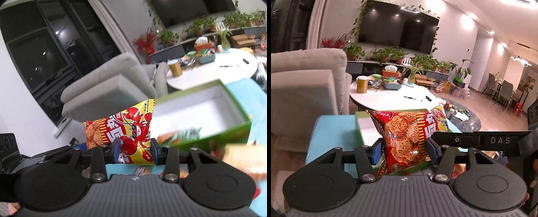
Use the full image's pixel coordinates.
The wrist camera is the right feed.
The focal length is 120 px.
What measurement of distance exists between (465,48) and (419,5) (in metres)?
1.75

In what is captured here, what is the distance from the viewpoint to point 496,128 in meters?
2.00

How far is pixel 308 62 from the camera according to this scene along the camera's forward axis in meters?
0.33

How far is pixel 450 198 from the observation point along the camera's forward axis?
0.146ft

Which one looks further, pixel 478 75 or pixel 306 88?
pixel 478 75

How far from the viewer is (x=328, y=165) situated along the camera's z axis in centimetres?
6.2

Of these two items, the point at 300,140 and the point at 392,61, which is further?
the point at 392,61

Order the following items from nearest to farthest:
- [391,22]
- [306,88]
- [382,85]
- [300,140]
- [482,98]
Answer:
[306,88], [300,140], [382,85], [391,22], [482,98]

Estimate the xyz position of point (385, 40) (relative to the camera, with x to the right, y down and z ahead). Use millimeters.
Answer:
(-379, -1367, 2110)

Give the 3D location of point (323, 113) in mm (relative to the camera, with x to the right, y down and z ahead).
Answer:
(-330, 7, 428)

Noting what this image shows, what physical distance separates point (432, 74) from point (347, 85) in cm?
220.8

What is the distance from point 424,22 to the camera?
6.996 ft

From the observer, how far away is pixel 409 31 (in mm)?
2150

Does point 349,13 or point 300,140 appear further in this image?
point 349,13

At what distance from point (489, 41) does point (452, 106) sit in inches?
149.09

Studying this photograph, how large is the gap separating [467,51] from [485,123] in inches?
82.44

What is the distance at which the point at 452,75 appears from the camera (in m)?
2.92

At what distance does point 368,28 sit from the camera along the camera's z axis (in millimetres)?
1880

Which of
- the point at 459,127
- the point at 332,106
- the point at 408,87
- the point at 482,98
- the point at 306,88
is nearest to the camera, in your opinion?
the point at 306,88

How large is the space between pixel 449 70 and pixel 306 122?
3074mm

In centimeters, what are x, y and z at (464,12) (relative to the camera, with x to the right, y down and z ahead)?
(156.3, -256.8, 216.5)

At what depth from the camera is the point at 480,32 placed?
2.79 metres

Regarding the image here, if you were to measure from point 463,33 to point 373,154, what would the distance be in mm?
3618
